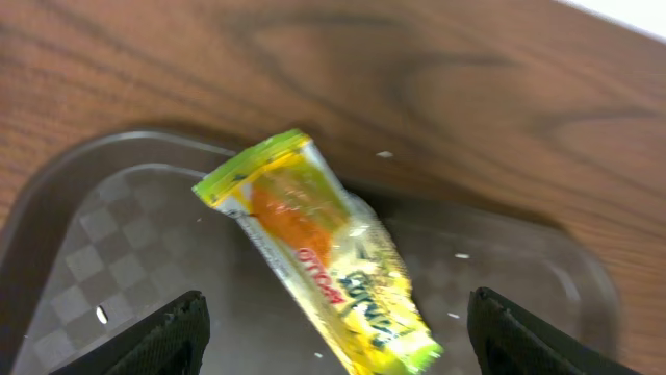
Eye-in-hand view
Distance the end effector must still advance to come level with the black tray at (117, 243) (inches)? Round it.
~2 in
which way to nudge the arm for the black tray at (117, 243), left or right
Left
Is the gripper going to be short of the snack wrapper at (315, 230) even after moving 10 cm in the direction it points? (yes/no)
No
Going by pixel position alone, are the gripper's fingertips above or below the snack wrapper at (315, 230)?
Below
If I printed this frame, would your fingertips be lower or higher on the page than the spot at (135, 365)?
Higher
